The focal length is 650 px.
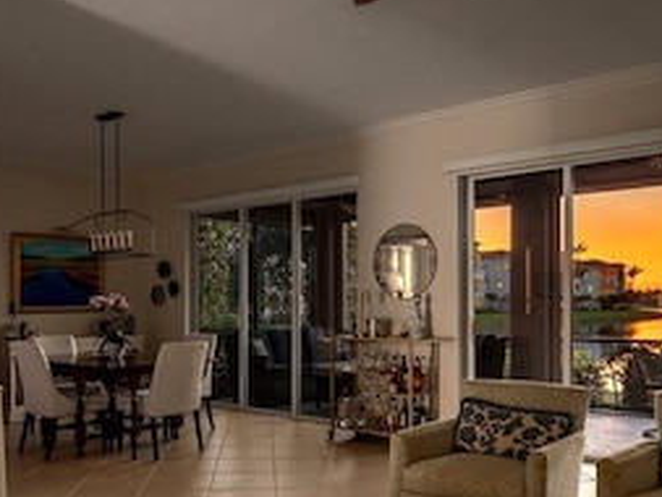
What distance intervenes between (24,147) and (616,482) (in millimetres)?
6313

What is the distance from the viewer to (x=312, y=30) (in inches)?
158

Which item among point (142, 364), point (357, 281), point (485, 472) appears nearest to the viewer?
point (485, 472)

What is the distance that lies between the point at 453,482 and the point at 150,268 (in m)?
6.06

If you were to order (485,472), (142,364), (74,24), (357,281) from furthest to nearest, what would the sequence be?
1. (357,281)
2. (142,364)
3. (74,24)
4. (485,472)

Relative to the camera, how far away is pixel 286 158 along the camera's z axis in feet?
22.7

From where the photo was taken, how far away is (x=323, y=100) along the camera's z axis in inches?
211

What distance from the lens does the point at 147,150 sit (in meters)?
6.93

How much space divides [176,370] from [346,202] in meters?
2.58

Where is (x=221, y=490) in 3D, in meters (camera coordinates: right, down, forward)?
(-0.71, 1.59, 4.03)

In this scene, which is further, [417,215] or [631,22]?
[417,215]

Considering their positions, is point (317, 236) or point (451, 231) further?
point (317, 236)

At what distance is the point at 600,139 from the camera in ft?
15.9

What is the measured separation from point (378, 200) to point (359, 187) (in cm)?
25

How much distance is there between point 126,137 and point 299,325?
2537mm

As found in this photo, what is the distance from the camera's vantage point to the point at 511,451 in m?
3.03

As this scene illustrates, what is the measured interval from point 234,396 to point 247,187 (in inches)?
95.6

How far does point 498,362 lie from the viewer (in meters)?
5.52

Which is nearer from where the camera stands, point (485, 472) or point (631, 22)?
point (485, 472)

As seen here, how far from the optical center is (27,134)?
20.5ft

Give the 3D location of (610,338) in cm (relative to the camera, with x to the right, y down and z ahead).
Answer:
(234, 79, 545)

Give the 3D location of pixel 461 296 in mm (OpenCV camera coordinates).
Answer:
(1105, 450, 5539)

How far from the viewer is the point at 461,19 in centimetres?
387
